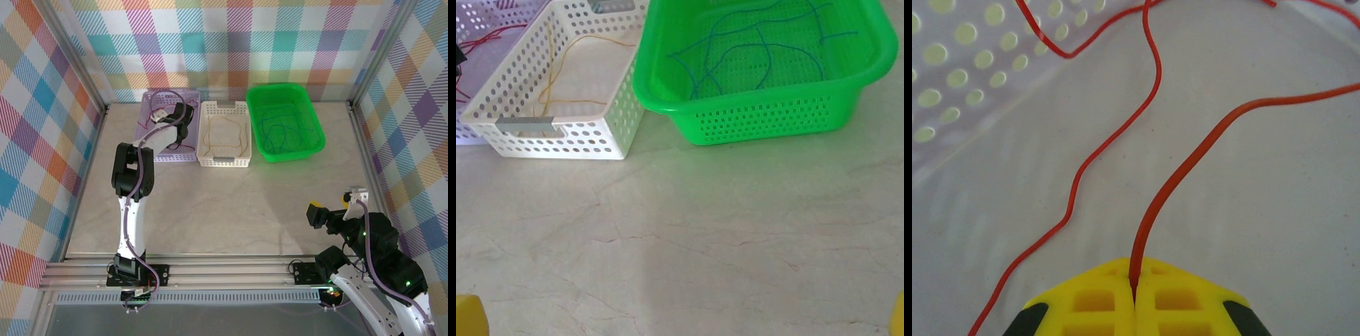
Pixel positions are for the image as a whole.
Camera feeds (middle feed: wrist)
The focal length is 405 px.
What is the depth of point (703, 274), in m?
0.376
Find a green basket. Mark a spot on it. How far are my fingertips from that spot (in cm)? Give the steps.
Where the fingertips would meet: pixel (686, 313), depth ≈ 9.3 cm
Green basket: pixel (768, 114), depth ≈ 41.1 cm
Ahead = object depth - fingertip depth = 41.1 - 9.3 = 31.8 cm
Right of the fingertips ≈ 8.8 cm
Down from the fingertips ≈ -8.3 cm
Straight-line distance = √(ahead² + right² + down²) = √(31.8² + 8.8² + (-8.3)²) = 34.0 cm
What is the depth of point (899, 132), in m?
0.428
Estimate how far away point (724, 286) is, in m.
0.364
